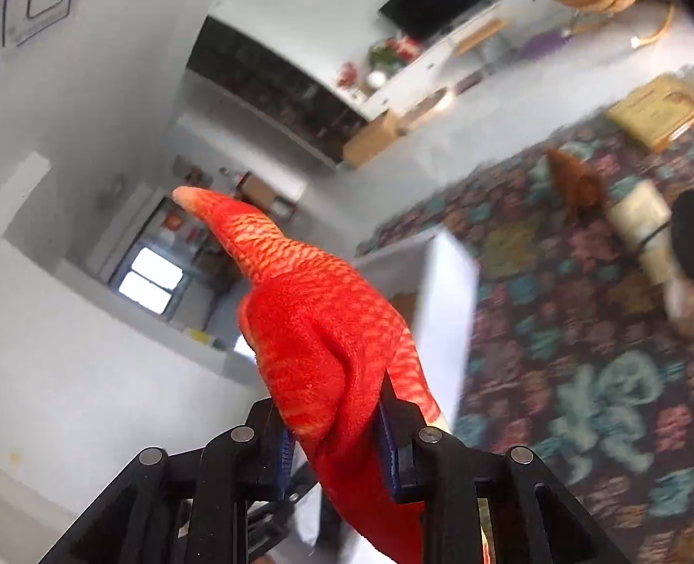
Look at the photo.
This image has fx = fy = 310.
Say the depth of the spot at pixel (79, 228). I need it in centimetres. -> Somewhere near 308 cm.
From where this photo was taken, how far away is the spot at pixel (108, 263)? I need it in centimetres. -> I'd say 394 cm.
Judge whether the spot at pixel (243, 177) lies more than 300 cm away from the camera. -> Yes.
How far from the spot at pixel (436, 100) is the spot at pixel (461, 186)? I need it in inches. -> Close to 87 in.
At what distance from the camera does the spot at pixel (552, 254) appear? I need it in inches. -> 13 in or so.
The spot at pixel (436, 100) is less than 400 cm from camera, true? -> Yes.
